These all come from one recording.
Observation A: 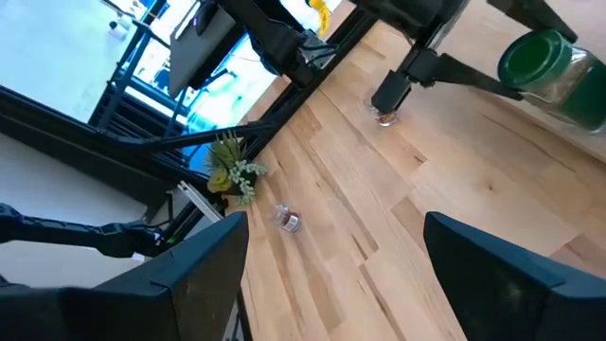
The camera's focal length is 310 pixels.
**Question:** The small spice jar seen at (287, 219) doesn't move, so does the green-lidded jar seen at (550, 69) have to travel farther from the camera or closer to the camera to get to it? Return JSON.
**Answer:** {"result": "farther"}

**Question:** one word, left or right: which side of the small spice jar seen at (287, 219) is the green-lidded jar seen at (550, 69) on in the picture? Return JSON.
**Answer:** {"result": "right"}

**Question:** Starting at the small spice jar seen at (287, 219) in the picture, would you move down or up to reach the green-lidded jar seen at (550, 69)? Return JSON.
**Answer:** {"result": "up"}

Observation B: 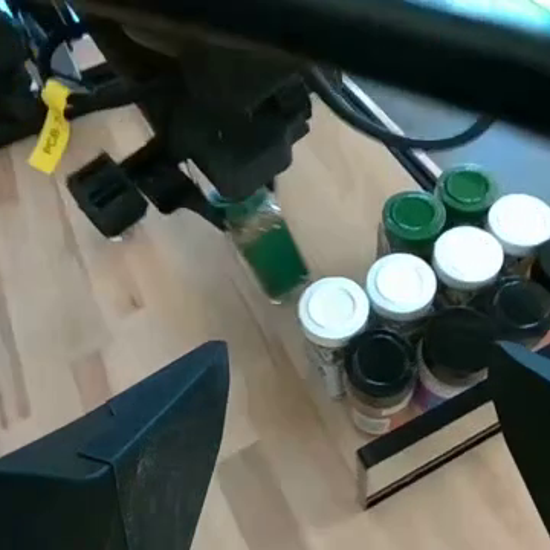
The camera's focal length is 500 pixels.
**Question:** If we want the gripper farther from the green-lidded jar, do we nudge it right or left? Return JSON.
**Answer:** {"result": "left"}

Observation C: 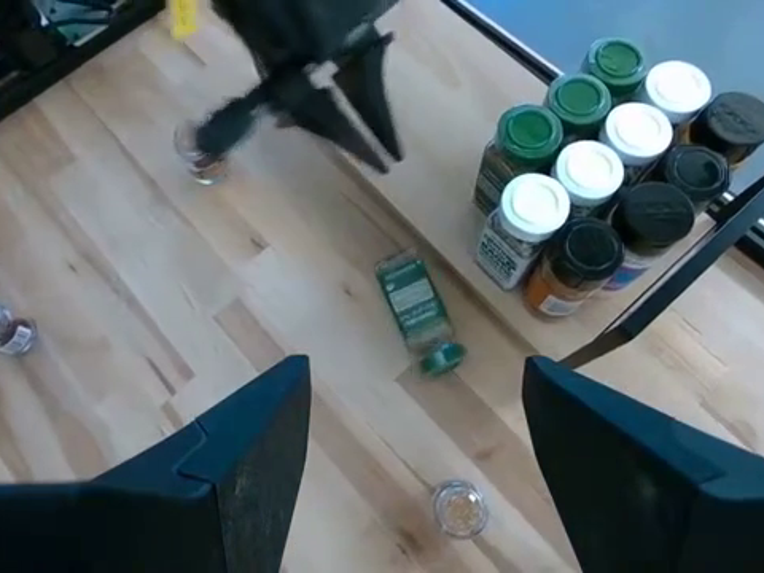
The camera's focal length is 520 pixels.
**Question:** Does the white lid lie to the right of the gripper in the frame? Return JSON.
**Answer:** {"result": true}

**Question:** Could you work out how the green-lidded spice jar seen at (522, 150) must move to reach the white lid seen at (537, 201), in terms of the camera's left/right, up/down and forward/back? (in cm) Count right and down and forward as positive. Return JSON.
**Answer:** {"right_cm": 0.5, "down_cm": 3.8, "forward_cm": -1.5}

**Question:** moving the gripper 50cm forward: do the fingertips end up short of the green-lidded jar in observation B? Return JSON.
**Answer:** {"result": false}

